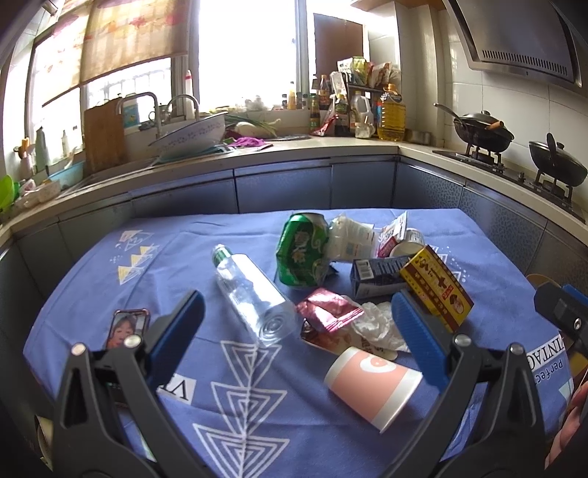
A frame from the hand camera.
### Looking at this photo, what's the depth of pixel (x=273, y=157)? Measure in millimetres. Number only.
756

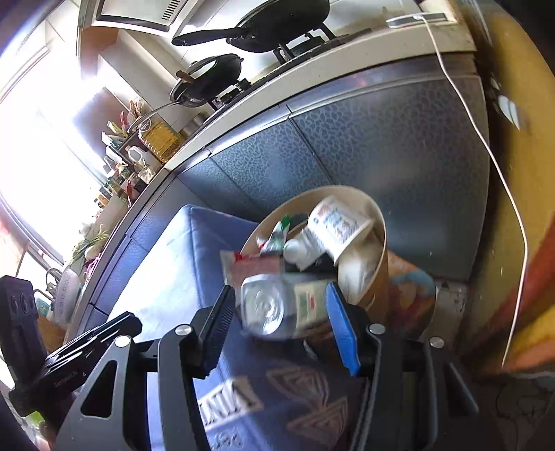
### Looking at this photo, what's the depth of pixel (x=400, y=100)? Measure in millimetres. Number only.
236

